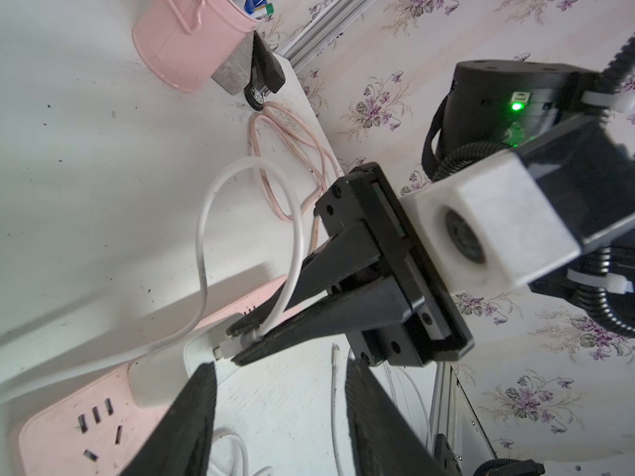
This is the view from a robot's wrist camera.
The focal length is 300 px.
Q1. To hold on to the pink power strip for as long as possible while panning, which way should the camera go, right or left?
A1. left

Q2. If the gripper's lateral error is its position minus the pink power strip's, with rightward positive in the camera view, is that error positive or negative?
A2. positive

